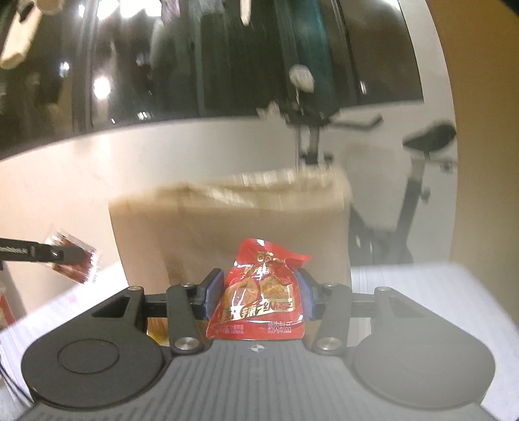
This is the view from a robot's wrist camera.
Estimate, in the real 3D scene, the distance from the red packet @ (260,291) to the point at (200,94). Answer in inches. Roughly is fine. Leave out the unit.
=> 63
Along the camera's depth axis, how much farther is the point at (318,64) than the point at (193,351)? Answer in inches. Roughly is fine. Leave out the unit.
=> 63
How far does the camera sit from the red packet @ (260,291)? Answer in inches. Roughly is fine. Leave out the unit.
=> 5
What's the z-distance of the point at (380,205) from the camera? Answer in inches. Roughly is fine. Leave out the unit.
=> 50
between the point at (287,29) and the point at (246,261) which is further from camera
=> point at (287,29)
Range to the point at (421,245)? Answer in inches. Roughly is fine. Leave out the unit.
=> 41
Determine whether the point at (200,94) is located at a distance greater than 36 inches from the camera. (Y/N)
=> Y.
